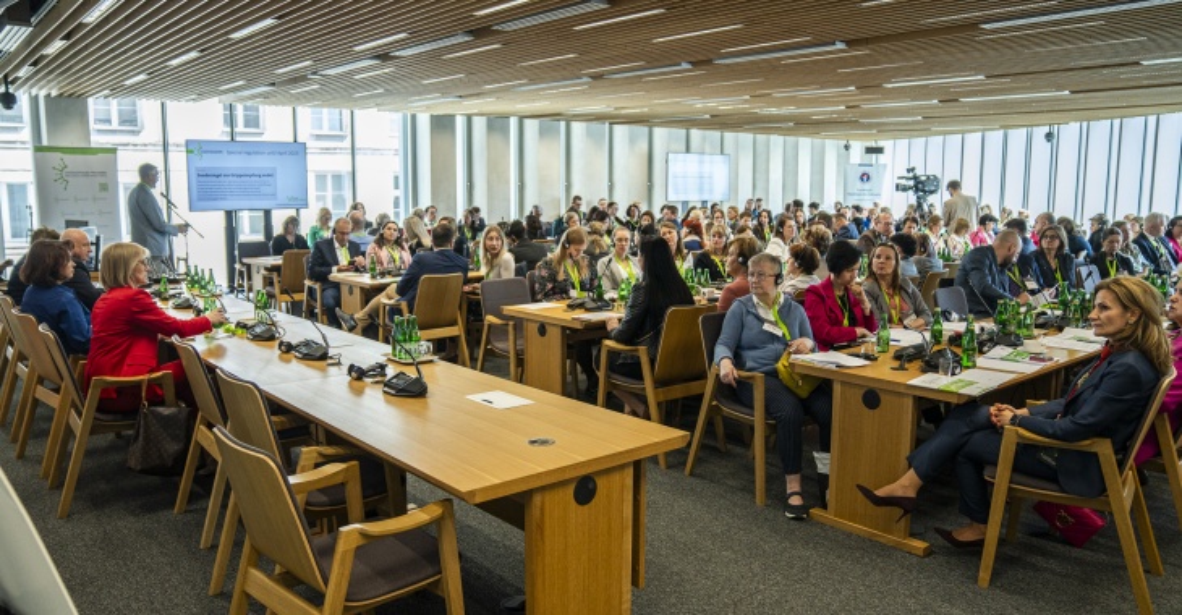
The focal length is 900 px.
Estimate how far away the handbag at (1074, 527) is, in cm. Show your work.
Endpoints: (1034, 509), (1106, 522)
True span ≈ 33.3 cm
Span in the image = √((1106 - 1034)² + (522 - 509)²) = 73 px
Distance = focal length × true span / span in the image = 900 × 33.3 / 73 = 410.5 cm
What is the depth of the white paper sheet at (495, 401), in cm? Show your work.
Endpoints: (466, 397), (534, 402)
True span ≈ 26.1 cm
Span in the image = √((534 - 466)² + (402 - 397)²) = 68 px
Distance = focal length × true span / span in the image = 900 × 26.1 / 68 = 345.4 cm
